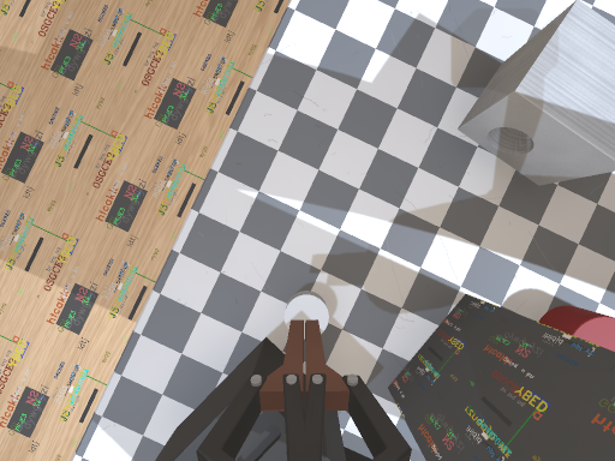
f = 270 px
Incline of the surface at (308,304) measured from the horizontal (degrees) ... 0
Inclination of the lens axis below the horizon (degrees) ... 89
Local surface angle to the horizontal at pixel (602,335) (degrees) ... 0
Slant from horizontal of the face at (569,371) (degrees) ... 90
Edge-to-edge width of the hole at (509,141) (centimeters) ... 2.8
